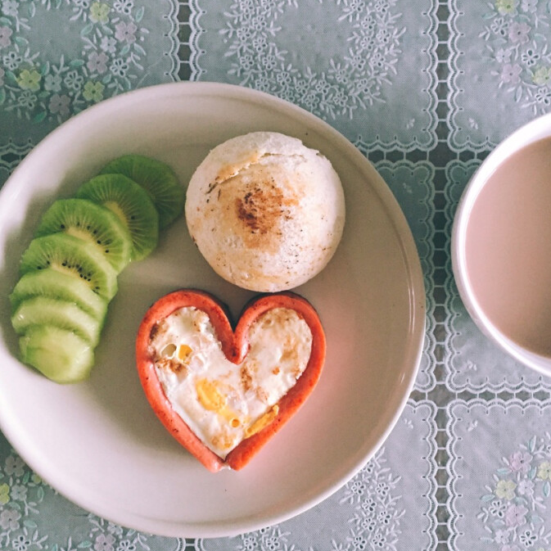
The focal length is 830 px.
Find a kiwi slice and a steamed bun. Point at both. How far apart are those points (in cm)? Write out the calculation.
Kiwi slice: pixel (59, 291), depth ≈ 41.0 cm
Steamed bun: pixel (266, 210), depth ≈ 39.8 cm
Difference across the image ≈ 11.0 cm
Depth difference = 41.0 - 39.8 = 1.2 cm
Distance = sqrt(difference across the image^2 + depth difference^2) = sqrt(11.0^2 + 1.2^2) = 11.1 cm
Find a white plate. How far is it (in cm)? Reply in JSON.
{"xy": [115, 404], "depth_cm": 43.1}
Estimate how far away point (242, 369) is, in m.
0.428
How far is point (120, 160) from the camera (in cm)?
42.0
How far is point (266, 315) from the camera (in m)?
0.428
